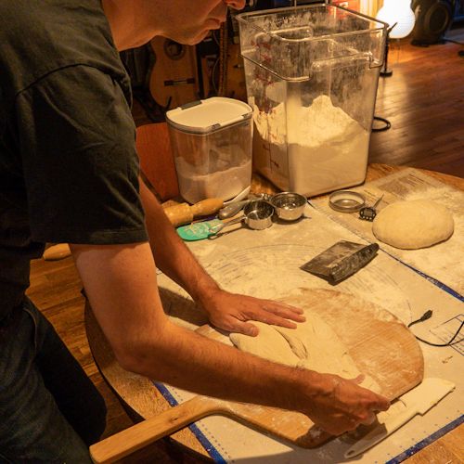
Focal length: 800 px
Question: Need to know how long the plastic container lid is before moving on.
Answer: 0.6 ft.

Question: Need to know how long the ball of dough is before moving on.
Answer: 0.5 ft.

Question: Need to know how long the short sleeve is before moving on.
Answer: 0.7 ft.

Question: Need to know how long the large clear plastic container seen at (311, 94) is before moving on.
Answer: 1.3 ft.

